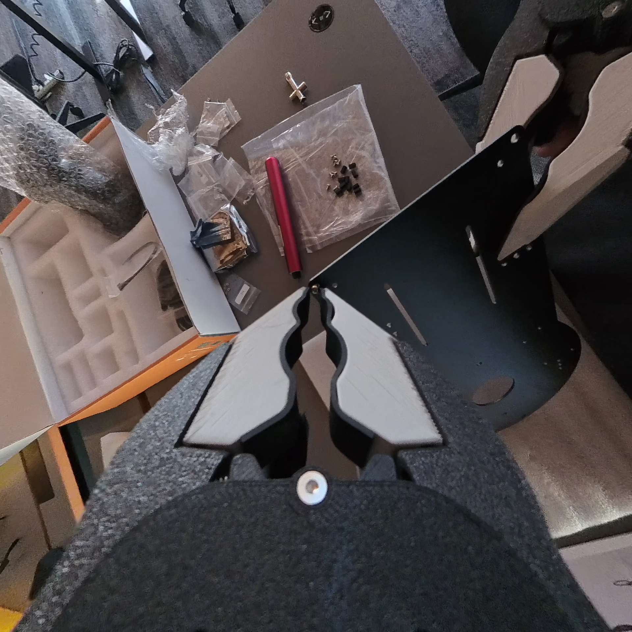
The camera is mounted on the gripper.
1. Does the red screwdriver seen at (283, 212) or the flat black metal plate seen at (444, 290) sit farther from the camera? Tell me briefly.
The red screwdriver sits farther back.
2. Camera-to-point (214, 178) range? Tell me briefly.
Around 39.4 centimeters.
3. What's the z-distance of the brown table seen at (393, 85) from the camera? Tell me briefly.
Roughly 32.9 centimeters from the viewpoint.
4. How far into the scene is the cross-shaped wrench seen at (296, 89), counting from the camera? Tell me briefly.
Depth: 35.8 centimeters.
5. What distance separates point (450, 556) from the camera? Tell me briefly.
I'd estimate 4.3 centimeters.
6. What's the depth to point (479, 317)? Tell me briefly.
Close to 18.7 centimeters.
